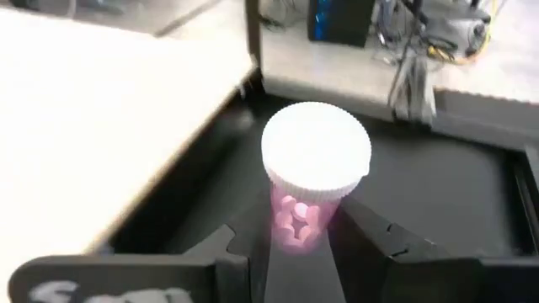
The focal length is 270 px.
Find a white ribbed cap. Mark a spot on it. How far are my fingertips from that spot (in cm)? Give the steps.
Where the fingertips would meet: pixel (297, 199), depth ≈ 10.9 cm
White ribbed cap: pixel (315, 138), depth ≈ 6.6 cm
Forward = object depth - fingertip depth = 6.6 - 10.9 = -4.3 cm
Right of the fingertips ≈ 0.0 cm
Down from the fingertips ≈ -2.2 cm
Distance = √(forward² + right² + down²) = √((-4.3)² + 0.0² + (-2.2)²) = 4.8 cm
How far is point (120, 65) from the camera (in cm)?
20.6
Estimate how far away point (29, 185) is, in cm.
12.7
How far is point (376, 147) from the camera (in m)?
0.197
